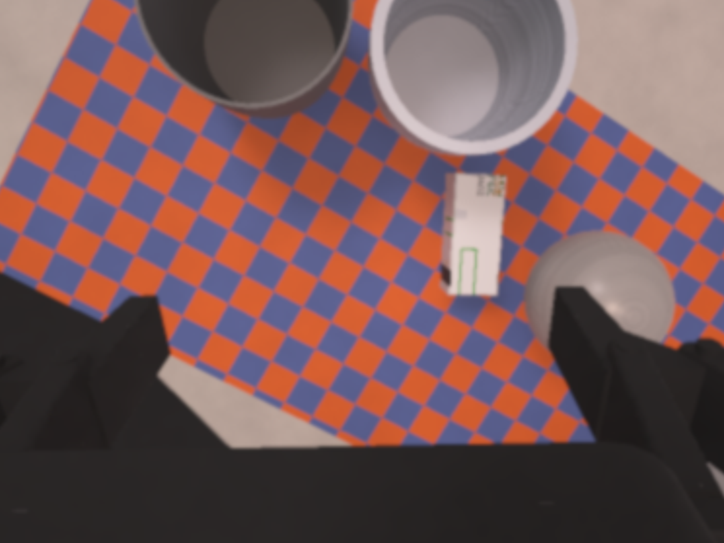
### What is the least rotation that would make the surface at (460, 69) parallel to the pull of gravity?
90°

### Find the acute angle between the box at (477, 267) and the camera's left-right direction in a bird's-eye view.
88°

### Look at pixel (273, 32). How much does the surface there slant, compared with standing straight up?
90°

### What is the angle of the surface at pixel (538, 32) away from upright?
3°

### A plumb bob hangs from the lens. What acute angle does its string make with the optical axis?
10°

